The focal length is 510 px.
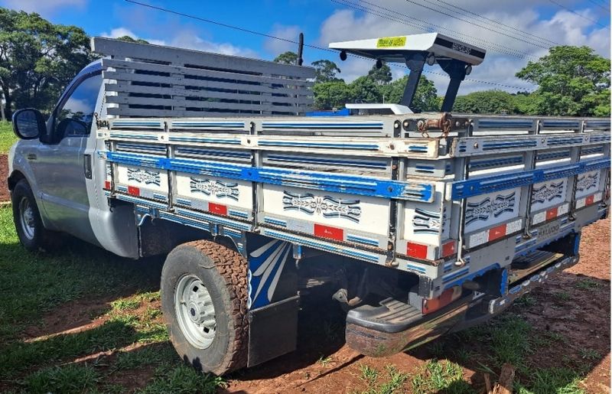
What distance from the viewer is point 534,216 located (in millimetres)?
3109

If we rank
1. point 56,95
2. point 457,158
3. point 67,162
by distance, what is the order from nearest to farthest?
point 457,158 → point 67,162 → point 56,95

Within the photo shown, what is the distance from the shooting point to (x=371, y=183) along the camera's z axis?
243cm

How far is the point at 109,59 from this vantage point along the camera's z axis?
4.53m

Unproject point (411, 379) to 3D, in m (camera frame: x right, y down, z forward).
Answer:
(0.72, 1.24, 3.44)

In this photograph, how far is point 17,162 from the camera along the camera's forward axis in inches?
236

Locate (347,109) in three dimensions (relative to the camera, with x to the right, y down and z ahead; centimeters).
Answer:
(48, -101, 583)

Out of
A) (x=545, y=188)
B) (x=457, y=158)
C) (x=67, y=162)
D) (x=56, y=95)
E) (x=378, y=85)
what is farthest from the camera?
(x=378, y=85)

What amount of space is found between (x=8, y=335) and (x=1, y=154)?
16.9 metres

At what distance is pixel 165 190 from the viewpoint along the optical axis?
3766 millimetres

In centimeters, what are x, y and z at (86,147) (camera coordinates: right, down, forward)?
(-200, -45, 462)

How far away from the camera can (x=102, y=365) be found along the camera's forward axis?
11.9 feet

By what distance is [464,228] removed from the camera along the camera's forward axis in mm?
2482

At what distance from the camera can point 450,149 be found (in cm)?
223

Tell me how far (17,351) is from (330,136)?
2.93 metres

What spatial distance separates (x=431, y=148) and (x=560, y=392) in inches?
84.7

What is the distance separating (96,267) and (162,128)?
2.76 m

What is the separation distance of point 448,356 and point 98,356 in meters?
2.60

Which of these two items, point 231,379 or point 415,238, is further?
point 231,379

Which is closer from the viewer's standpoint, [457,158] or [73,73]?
[457,158]

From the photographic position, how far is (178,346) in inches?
144

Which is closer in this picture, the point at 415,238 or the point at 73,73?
the point at 415,238

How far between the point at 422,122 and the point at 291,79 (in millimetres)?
4032
